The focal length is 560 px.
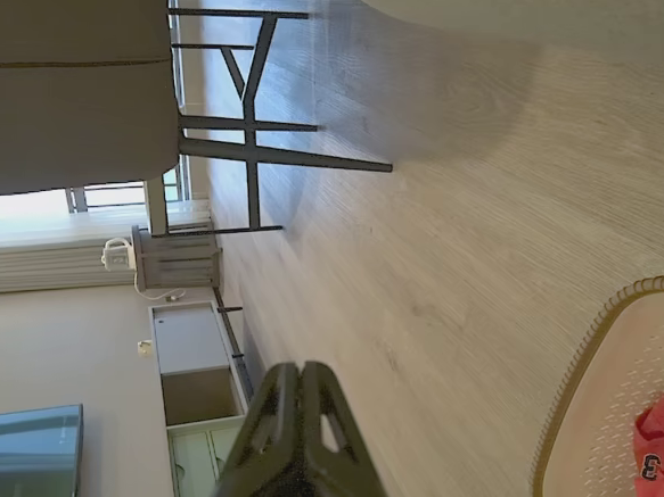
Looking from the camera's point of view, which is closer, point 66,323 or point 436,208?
point 436,208

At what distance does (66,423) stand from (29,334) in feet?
2.92

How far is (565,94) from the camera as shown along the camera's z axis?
0.67 m

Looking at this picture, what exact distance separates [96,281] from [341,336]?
241.6 cm

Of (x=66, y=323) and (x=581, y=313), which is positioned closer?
(x=581, y=313)

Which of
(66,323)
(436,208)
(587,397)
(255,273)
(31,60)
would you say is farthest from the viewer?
(66,323)

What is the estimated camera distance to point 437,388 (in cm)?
102.0

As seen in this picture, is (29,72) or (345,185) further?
(345,185)

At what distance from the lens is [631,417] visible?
488 millimetres

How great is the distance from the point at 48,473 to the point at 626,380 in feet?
7.71

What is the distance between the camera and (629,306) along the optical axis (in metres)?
0.41

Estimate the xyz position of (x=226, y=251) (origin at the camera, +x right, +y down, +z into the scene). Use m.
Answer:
(-0.628, 0.018, 3.298)

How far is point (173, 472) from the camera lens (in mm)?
1926

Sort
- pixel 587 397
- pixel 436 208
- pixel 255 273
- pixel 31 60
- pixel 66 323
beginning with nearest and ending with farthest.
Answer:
pixel 587 397
pixel 31 60
pixel 436 208
pixel 255 273
pixel 66 323

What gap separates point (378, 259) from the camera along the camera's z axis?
1247mm

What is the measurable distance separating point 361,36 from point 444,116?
0.41 meters

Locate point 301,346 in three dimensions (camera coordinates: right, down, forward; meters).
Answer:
(-0.106, 0.335, 1.910)

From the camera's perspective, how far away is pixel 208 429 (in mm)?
2123

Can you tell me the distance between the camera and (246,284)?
9.418ft

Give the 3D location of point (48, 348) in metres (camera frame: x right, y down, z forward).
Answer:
(-1.560, 0.548, 2.966)

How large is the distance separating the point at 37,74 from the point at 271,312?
1.59 meters

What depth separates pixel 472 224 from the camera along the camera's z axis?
881mm

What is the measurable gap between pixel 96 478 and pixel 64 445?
0.21 meters
